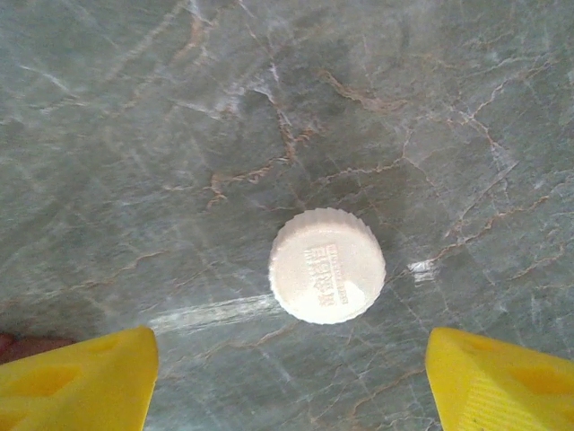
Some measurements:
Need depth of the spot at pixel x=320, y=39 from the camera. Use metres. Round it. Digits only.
0.11
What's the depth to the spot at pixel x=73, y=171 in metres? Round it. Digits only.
0.13
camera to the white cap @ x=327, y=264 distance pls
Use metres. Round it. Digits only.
0.12
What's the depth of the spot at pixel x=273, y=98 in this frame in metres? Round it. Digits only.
0.12
